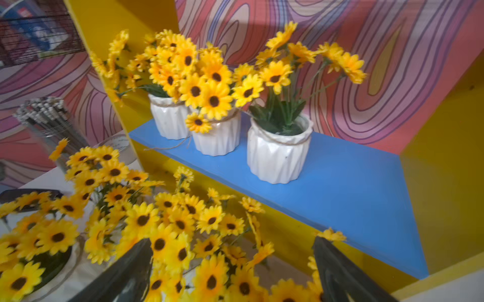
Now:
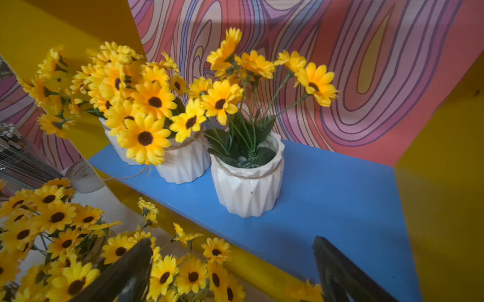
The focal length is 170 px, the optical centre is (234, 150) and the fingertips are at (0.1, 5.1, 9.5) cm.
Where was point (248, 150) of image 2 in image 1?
[284, 123]
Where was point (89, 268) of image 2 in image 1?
[152, 207]
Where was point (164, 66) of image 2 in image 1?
[218, 51]
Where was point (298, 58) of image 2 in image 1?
[336, 48]
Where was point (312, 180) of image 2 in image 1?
[329, 161]
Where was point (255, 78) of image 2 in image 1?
[296, 65]
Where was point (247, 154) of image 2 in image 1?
[281, 128]
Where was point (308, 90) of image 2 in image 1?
[346, 70]
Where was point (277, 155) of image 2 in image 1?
[308, 129]
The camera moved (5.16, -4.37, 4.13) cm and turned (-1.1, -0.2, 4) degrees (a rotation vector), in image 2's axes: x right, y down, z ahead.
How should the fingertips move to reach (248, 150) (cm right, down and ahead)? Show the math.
Same point in image 1: (284, 123)
Lens distortion: small
With the camera's turn undone = (284, 123) rotated by (1.1, 0.2, -4) degrees = (283, 116)
Shift in x = 283 − 248 = 35 px
Pixels from centre = 283 − 234 = 49 px
Depth = (focal length × move right − pixels from centre × move ahead) ÷ shift = (170 × 5.16 − 49 × 4.13) ÷ 35 = (877.2 − 202.37) ÷ 35 = 674.83 ÷ 35 = 19.3 cm
Right of the camera = (x − centre x) × depth ÷ focal length = (248 − 234) × 19.3 ÷ 170 = 1.6 cm
Down from the camera = (y − centre y) × depth ÷ focal length = (150 − 150) × 19.3 ÷ 170 = 0.0 cm
Offset = (right, down, depth) − fingertips = (1.6, 0.0, 19.3) − (0.1, 5.1, 9.5) = (1.5, -5.1, 9.8) cm
Would the fingertips close on that exact spot? no
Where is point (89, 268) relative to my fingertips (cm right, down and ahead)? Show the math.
Same point in image 1: (152, 207)
Lens distortion: small
With the camera's turn undone = (152, 207) rotated by (1.1, 0.2, -4) degrees = (157, 209)
Shift in x = 157 − 89 = 68 px
Pixels from centre = 157 − 234 = -77 px
Depth = (focal length × move right − pixels from centre × move ahead) ÷ shift = (170 × 5.16 − (-77) × 4.13) ÷ 68 = (877.2 − (-318.01)) ÷ 68 = 1195.21 ÷ 68 = 17.6 cm
Right of the camera ≈ -15.0 cm
Down from the camera ≈ 11.4 cm
Offset = (right, down, depth) − fingertips = (-15.0, 11.4, 17.6) − (0.1, 5.1, 9.5) = (-15.1, 6.3, 8.1) cm
Would the fingertips close on that exact spot? no
